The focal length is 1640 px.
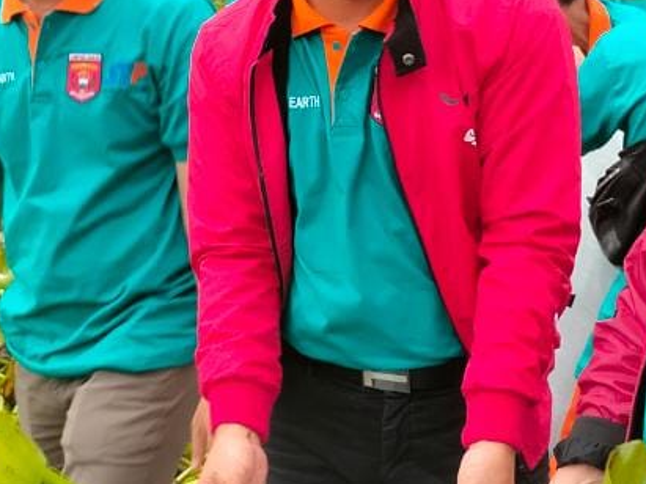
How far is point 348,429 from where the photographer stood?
9.09 feet

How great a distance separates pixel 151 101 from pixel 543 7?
0.85 m

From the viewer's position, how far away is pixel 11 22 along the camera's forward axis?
123 inches

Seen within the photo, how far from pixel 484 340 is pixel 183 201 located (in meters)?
0.85

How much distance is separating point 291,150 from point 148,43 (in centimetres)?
56

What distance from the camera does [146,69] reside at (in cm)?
307

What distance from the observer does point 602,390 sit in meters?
2.41

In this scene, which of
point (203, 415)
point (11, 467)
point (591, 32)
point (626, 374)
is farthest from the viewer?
point (591, 32)

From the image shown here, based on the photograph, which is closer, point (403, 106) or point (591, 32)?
point (403, 106)

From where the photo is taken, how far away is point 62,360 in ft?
10.5

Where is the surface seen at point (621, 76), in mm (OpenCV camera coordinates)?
(641, -362, 3684)

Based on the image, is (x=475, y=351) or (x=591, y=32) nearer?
(x=475, y=351)

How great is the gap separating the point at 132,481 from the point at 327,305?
740 mm

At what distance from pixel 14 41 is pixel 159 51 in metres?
0.29

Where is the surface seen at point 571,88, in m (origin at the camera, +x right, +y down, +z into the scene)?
(0.37, -0.24, 2.58)

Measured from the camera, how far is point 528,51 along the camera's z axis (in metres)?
2.53

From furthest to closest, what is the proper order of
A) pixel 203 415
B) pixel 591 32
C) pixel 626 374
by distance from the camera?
pixel 591 32, pixel 203 415, pixel 626 374

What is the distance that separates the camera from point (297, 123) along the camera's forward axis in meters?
2.62

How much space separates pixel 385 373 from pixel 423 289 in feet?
0.52

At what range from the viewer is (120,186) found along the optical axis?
123 inches

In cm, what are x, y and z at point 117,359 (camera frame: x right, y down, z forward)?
(-39, 23, 313)

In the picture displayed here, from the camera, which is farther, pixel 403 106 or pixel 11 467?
pixel 403 106

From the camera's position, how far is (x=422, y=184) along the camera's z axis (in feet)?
8.46
